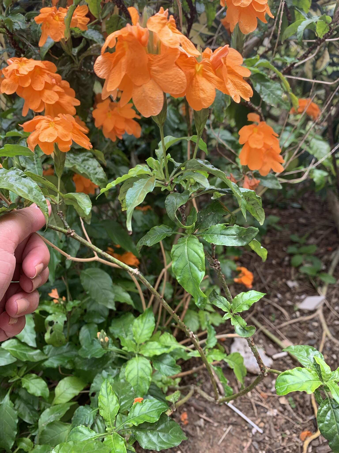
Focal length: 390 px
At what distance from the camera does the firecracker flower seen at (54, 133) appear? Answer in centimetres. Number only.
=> 52.2
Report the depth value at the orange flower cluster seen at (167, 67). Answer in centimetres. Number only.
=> 41.9
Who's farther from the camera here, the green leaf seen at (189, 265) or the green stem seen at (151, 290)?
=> green stem
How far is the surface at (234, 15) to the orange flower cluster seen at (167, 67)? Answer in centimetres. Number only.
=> 17.3
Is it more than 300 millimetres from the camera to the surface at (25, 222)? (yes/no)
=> Yes.
